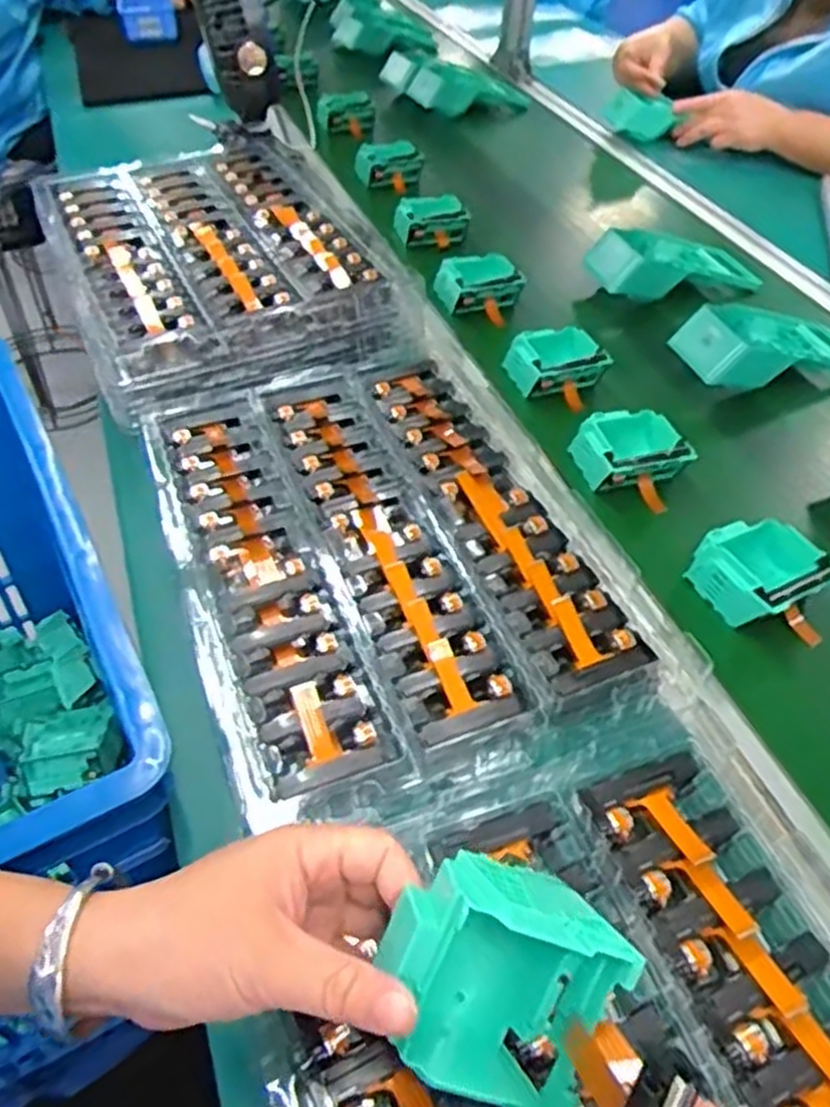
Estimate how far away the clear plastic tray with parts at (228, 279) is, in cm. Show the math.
Endpoints: (79, 331), (397, 261)
True span ≈ 30.8 cm
Apparent span = √((397 − 79)² + (331 − 261)²) = 326 px
Focal length ≈ 780 px
Distance from the camera = focal length × true span / apparent span = 780 × 30.8 / 326 = 73.7 cm
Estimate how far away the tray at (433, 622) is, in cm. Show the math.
Endpoints: (301, 373), (411, 817)
True span ≈ 31.8 cm
Apparent span = √((411 − 301)² + (817 − 373)²) = 457 px
Distance from the camera = focal length × true span / apparent span = 780 × 31.8 / 457 = 54.3 cm
